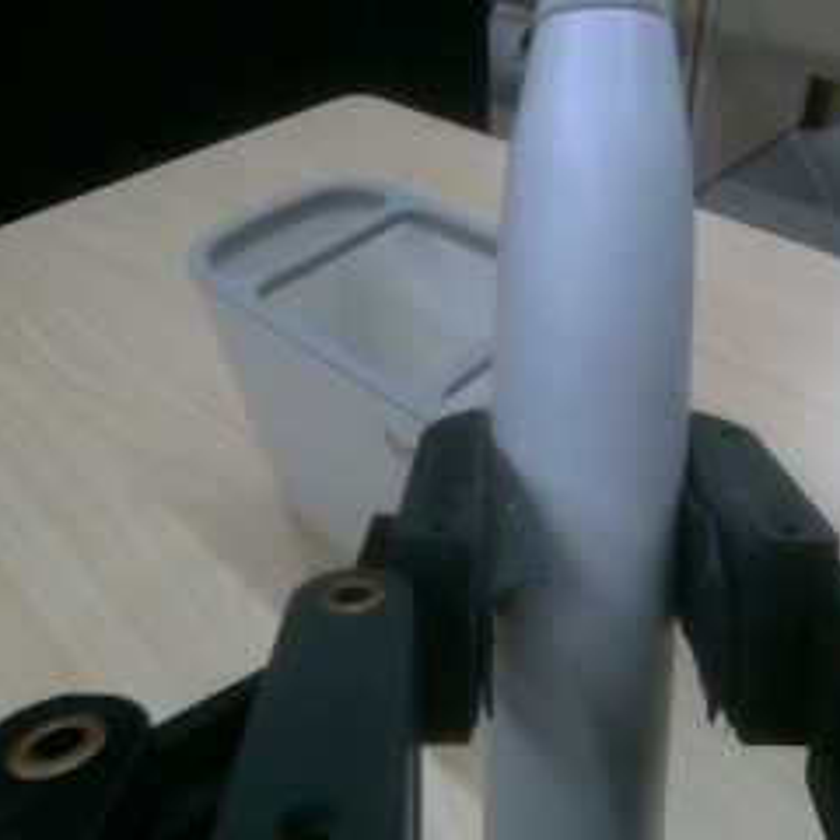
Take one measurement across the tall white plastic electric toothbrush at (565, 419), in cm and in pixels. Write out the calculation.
Physical size ≈ 2.3 cm
Endpoints: (494, 417), (686, 423)
Size in the image = √((686 − 494)² + (423 − 417)²) = 192 px
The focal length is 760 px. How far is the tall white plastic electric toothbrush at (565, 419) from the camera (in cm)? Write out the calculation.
Depth = focal length × physical size / size in the image = 760 × 2.3 / 192 = 9.1 cm
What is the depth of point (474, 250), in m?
0.253
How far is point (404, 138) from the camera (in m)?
0.570
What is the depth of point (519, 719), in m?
0.092
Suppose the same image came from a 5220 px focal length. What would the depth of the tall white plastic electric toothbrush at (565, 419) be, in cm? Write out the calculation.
Depth = focal length × physical size / size in the image = 5220 × 2.3 / 192 = 62.5 cm
